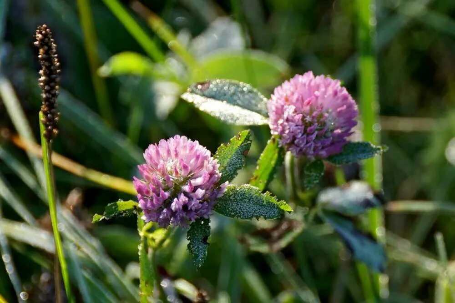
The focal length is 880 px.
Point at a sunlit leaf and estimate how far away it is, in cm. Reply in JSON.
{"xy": [229, 102], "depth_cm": 27.6}
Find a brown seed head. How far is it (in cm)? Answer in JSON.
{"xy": [48, 79], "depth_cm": 23.8}
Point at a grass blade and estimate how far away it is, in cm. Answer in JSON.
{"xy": [78, 169], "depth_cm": 35.6}
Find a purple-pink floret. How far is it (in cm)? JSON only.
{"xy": [177, 182], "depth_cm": 24.2}
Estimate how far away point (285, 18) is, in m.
0.445
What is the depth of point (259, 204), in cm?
24.4
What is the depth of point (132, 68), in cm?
37.0
